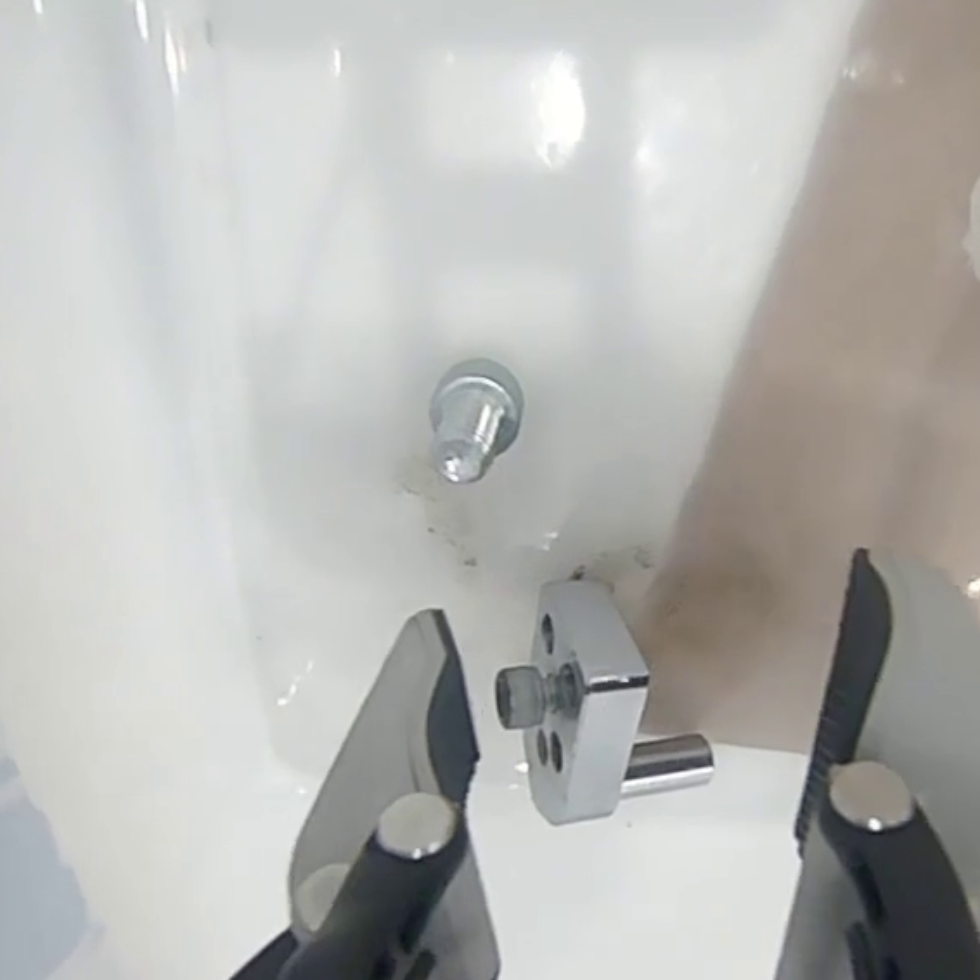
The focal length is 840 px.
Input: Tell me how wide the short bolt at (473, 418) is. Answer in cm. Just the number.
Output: 1.3
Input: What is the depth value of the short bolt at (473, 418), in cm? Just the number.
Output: 12.1
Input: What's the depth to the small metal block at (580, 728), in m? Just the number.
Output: 0.127
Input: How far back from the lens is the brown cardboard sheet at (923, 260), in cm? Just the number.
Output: 11.6
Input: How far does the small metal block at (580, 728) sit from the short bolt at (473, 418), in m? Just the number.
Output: 0.049
